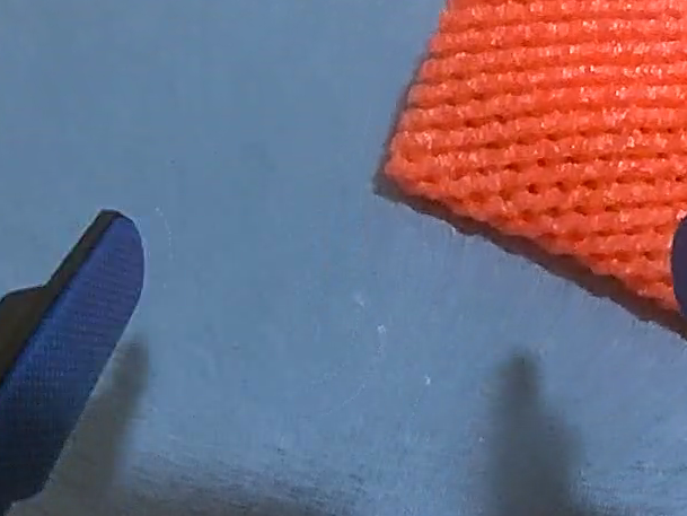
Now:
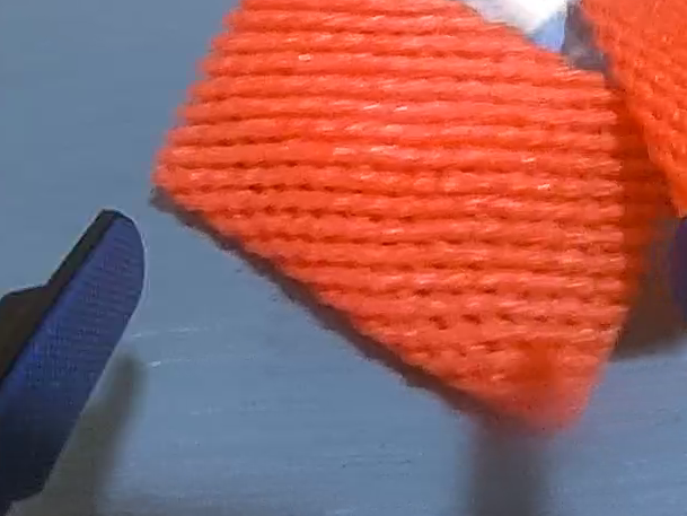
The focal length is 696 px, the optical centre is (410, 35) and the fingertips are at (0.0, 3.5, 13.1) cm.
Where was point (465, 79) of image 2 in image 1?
out of view
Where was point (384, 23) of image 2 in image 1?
out of view
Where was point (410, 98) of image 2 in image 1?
[661, 60]
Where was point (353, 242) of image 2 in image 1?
[635, 206]
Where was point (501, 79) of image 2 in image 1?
out of view
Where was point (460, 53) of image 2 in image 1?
out of view
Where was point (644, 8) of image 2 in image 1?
out of view
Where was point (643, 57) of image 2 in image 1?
out of view
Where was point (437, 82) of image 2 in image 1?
[681, 43]
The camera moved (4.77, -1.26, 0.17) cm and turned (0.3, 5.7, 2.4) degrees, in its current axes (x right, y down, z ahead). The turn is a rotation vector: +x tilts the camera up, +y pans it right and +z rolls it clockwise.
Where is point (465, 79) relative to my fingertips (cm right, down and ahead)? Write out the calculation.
Same point in image 1: out of view, so can't triangulate
Depth by eye ≈ 18.5 cm
Right of the camera = (x − centre x) × depth / focal length = (465 − 410) × 18.5 / 696 = 1.5 cm
Down from the camera = (y − centre y) × depth / focal length = (79 − 35) × 18.5 / 696 = 1.2 cm
Offset = (right, down, depth) − fingertips = (1.5, 1.2, 18.5) − (0.0, 3.5, 13.1) = (1.5, -2.3, 5.4) cm
If I closed now, would that point be between the fingertips? no
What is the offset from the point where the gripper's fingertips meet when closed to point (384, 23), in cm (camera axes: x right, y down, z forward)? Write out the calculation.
Same point in image 1: out of view, so can't triangulate
Depth by eye ≈ 19.2 cm
Right of the camera = (x − centre x) × depth / focal length = (384 − 410) × 19.2 / 696 = -0.7 cm
Down from the camera = (y − centre y) × depth / focal length = (23 − 35) × 19.2 / 696 = -0.3 cm
Offset = (right, down, depth) − fingertips = (-0.7, -0.3, 19.2) − (0.0, 3.5, 13.1) = (-0.7, -3.8, 6.1) cm
If I closed now, would that point be between the fingertips? no
